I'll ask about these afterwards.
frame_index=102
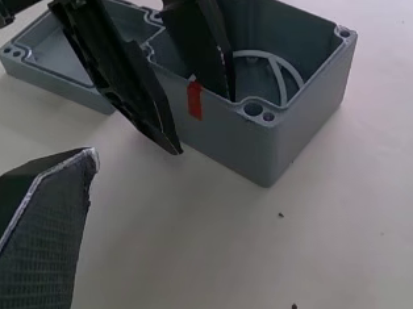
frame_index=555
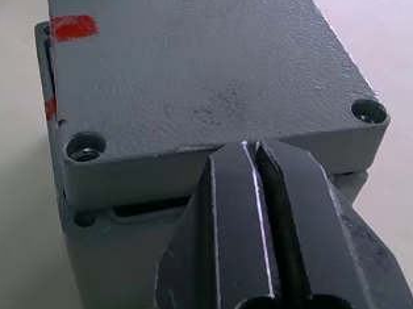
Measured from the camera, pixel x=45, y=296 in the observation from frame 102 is 7.6 cm away.
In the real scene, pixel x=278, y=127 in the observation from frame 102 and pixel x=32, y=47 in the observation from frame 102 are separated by 16.2 cm, point to point.
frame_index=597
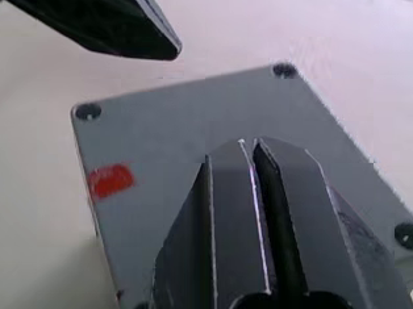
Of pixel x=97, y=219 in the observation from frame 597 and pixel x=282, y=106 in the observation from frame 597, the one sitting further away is pixel x=282, y=106 in the observation from frame 597.
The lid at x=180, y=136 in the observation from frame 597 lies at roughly 14.1 cm from the camera.
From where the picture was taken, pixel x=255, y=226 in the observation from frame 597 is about 6.8 cm away.
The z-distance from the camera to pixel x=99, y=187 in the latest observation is 12.5 cm.
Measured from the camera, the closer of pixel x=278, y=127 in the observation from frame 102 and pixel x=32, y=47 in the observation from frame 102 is pixel x=278, y=127 in the observation from frame 102.
